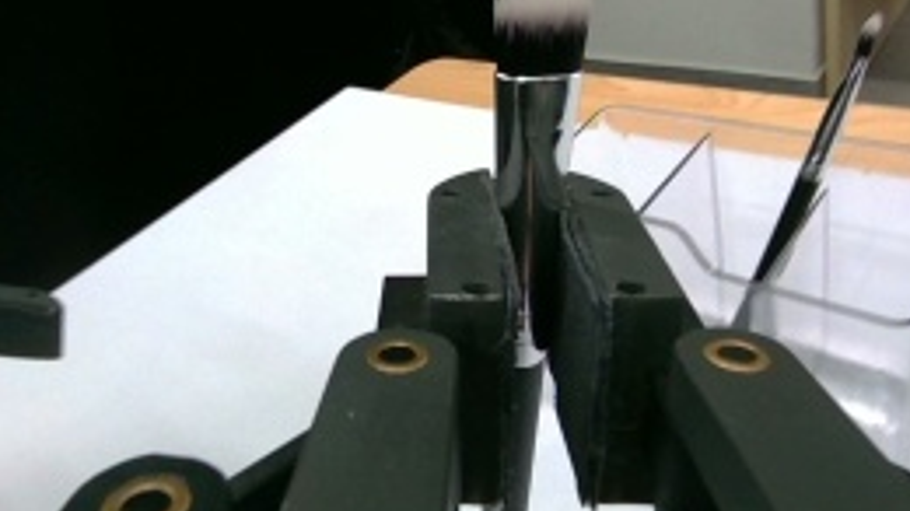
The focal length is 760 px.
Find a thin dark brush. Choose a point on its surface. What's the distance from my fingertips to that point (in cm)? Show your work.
Where the fingertips would meet: at (512, 247), depth ≈ 11.2 cm
Thin dark brush: at (540, 15), depth ≈ 9.0 cm
Forward = object depth − fingertip depth = 9.0 − 11.2 = -2.2 cm
Right of the fingertips ≈ 0.2 cm
Down from the fingertips ≈ -2.9 cm
Straight-line distance = √(forward² + right² + down²) = √((-2.2)² + 0.2² + (-2.9)²) = 3.6 cm
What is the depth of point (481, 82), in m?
0.625
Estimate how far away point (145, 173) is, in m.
1.341
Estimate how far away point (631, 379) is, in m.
0.079
